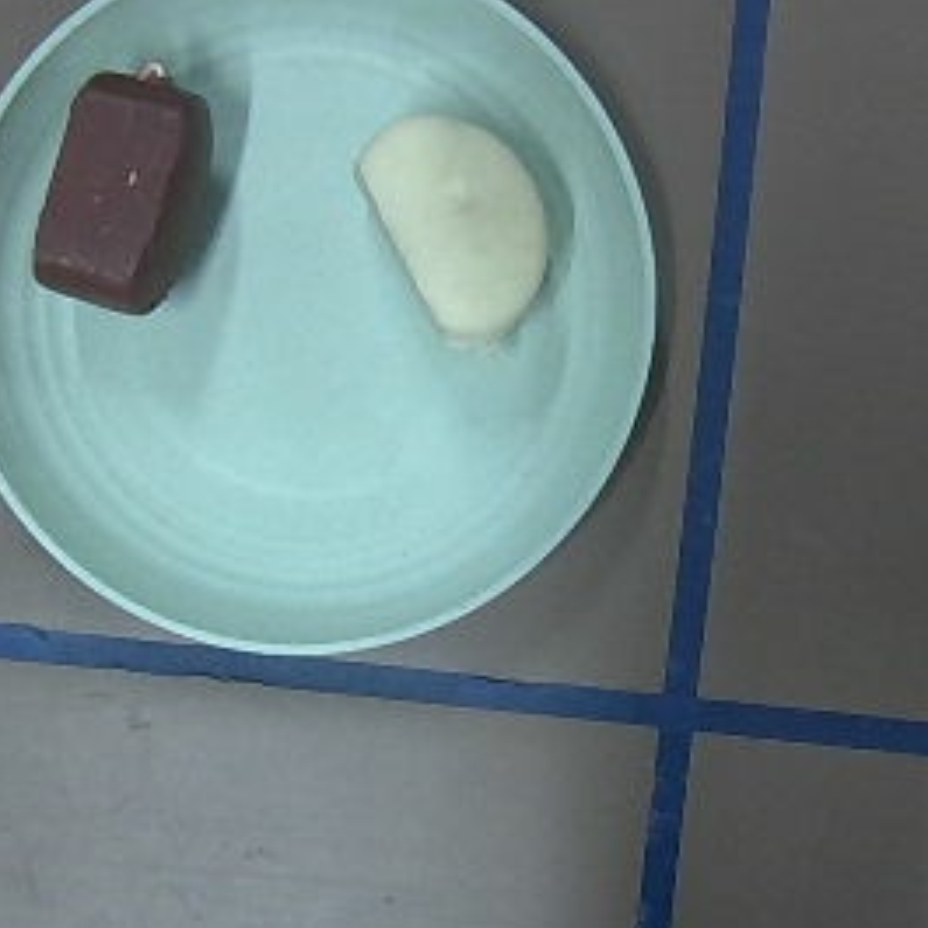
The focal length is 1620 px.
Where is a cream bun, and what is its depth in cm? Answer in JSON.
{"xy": [464, 229], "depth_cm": 43.5}
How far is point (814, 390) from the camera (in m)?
0.47
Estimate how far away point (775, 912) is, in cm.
48.0
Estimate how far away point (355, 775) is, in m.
0.48
